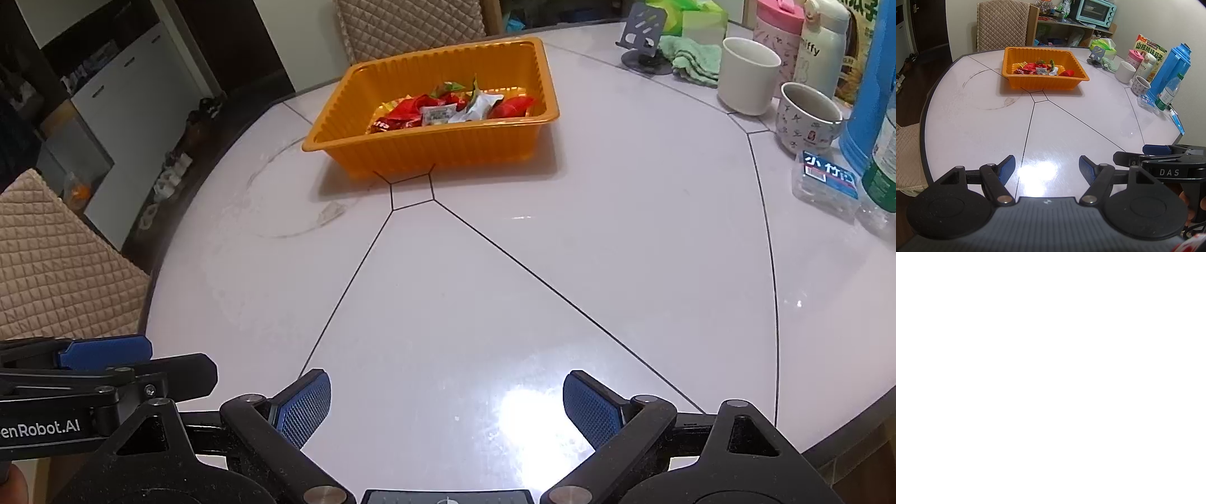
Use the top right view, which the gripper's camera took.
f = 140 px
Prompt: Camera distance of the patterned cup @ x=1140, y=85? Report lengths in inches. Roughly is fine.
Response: Approx. 21 inches.

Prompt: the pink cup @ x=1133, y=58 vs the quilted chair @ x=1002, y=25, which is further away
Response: The quilted chair.

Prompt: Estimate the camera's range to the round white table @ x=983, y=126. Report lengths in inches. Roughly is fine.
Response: Approx. 14 inches.

